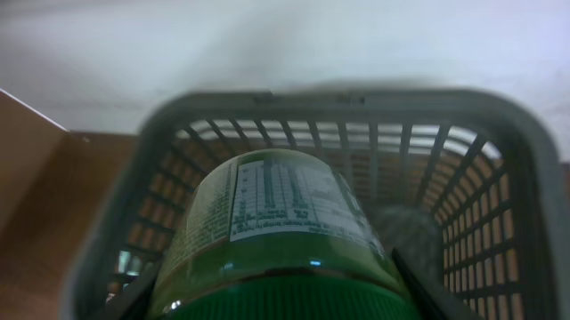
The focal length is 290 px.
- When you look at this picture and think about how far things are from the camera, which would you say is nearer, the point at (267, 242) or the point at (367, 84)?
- I'd say the point at (267, 242).
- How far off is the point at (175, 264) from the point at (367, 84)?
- Somewhere around 16.0in.
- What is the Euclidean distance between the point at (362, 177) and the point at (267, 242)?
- They're about 15.9in apart.
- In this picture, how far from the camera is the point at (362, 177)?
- The point at (362, 177) sits about 17.6in away.
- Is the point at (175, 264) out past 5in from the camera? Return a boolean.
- False
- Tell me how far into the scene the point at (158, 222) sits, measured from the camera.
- I'd say 15.6in.
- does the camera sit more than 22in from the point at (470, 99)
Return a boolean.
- False
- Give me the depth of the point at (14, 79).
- It's 26.9in away.
